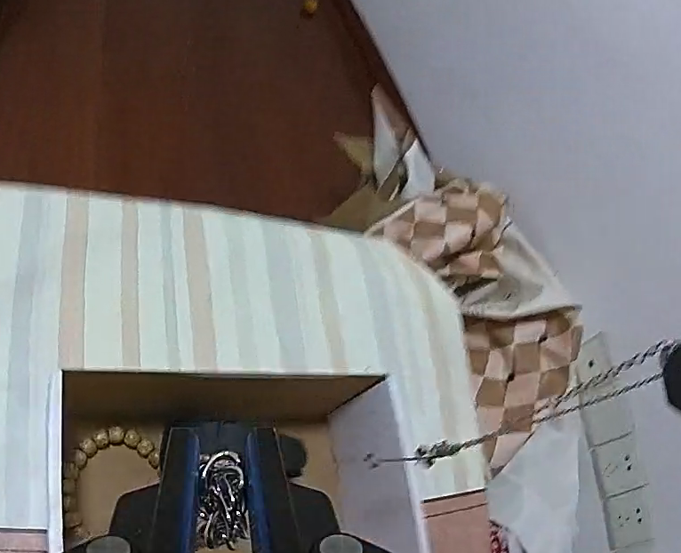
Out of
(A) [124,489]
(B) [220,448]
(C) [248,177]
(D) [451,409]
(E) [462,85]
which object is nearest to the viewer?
(B) [220,448]

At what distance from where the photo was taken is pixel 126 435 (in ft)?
0.884

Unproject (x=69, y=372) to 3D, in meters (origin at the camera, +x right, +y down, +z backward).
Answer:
(-0.117, 0.042, -0.215)

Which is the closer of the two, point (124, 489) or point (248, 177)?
point (124, 489)

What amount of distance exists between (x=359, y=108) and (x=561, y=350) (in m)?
0.877

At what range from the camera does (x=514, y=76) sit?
1049 mm

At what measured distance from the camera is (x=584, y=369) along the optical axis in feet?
2.872

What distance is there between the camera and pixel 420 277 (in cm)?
44.9

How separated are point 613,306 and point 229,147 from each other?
80.3 cm

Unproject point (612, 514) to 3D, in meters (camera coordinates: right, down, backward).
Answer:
(0.475, 0.375, -0.767)

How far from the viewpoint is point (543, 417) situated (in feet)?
2.518

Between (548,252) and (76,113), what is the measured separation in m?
0.941

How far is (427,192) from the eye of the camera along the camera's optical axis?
97.5 centimetres

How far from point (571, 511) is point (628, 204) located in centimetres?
49.4

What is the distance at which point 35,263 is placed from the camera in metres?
0.298

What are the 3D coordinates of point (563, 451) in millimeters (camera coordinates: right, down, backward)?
(385, 279, -830)

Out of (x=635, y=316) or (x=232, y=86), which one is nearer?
(x=635, y=316)

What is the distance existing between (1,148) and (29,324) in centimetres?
73.0

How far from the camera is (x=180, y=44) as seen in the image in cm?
120.7

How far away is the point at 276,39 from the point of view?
1.416 metres

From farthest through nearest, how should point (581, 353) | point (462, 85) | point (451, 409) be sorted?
point (462, 85)
point (581, 353)
point (451, 409)

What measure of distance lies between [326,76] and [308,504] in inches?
57.24

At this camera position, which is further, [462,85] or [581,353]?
[462,85]
